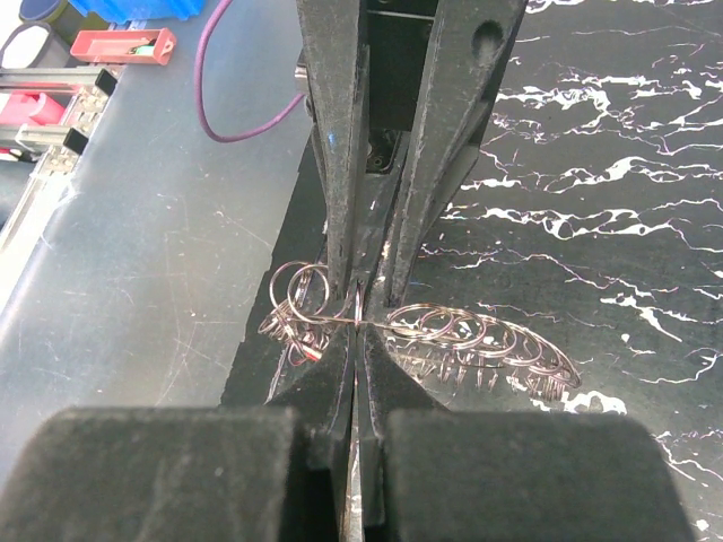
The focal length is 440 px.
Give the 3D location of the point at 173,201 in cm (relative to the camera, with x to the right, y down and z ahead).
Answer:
(-24.2, -9.5, 56.6)

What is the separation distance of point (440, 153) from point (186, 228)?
48.2 centimetres

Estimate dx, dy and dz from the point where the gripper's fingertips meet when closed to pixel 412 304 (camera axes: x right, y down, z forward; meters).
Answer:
(0.050, 0.008, 0.274)

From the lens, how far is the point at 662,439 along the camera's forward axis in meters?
0.33

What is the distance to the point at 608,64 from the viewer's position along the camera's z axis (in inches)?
17.51

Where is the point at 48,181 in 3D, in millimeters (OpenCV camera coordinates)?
(-477, -143, 665)

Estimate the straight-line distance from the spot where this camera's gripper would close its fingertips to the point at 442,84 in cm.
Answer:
8.1

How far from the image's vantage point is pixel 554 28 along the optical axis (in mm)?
478

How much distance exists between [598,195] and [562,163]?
0.05 meters

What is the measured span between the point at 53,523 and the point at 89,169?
74.2 centimetres

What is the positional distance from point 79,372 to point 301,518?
1.930ft

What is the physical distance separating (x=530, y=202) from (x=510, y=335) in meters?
0.13

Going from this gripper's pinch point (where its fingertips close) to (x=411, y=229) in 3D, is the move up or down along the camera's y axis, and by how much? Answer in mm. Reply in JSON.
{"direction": "up", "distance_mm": 33}

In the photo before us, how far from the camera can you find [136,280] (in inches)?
21.30

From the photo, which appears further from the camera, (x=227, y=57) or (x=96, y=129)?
(x=96, y=129)

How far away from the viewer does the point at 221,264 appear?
0.51 meters

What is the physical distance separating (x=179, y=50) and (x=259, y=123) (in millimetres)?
237

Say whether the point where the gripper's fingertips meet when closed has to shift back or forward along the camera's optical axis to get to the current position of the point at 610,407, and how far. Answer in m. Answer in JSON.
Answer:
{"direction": "forward", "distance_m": 0.197}

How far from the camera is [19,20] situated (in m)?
1.88

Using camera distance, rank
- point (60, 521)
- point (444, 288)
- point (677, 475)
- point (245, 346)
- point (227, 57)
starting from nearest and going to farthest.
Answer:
point (60, 521) < point (677, 475) < point (444, 288) < point (245, 346) < point (227, 57)

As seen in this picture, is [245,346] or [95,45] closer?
[245,346]

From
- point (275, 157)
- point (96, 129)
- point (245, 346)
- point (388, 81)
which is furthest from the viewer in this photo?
point (96, 129)

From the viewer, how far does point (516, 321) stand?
0.39 m

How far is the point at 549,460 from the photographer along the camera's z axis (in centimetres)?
3.1

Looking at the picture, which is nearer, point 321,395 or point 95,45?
point 321,395

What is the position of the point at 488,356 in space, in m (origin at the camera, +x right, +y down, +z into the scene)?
(0.110, 0.070, 0.385)

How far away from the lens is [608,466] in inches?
1.20
